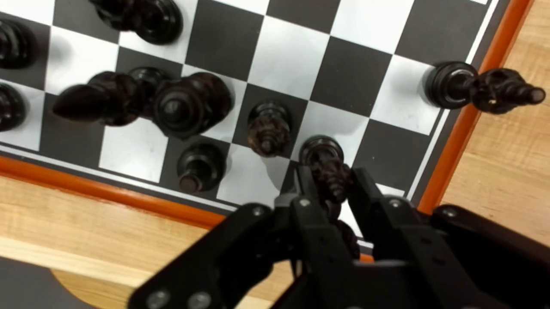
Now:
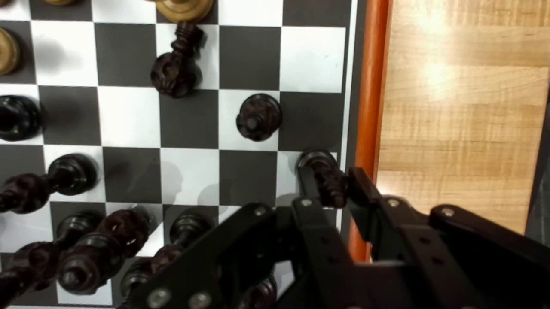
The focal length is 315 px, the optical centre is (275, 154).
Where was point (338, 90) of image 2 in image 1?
[482, 1]
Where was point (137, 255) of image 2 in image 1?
[203, 134]
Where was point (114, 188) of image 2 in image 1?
[198, 50]
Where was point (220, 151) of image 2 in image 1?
[330, 37]
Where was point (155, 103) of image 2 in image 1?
out of view
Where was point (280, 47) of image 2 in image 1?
out of view
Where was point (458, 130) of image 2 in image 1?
out of view
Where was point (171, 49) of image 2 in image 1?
out of view
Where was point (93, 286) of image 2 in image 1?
[192, 129]
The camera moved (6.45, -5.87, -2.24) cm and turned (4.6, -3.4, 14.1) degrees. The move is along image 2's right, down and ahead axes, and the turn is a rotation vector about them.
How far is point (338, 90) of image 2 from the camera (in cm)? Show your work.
Match in image 1: (482, 1)
Lens distortion: small
With the camera's turn undone = (482, 1) rotated by (-4.6, 3.4, -14.1) degrees = (459, -21)
Parallax in x = 459 − 338 = 121 px
Pixels from centre = 459 − 275 = 184 px
Depth = (focal length × move right − pixels from centre × move ahead) ÷ parallax = (315 × 6.45 − 184 × (-2.24)) ÷ 121 = (2031.75 − (-412.16)) ÷ 121 = 2443.91 ÷ 121 = 20.2 cm
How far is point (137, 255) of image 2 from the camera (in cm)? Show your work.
Match in image 1: (203, 134)
Lens distortion: small
With the camera's turn undone = (203, 134) rotated by (-4.6, 3.4, -14.1) degrees = (223, 175)
Parallax in x = 223 − 137 = 86 px
Pixels from centre = 223 − 275 = -52 px
Depth = (focal length × move right − pixels from centre × move ahead) ÷ parallax = (315 × 6.45 − (-52) × (-2.24)) ÷ 86 = (2031.75 − 116.48) ÷ 86 = 1915.27 ÷ 86 = 22.3 cm
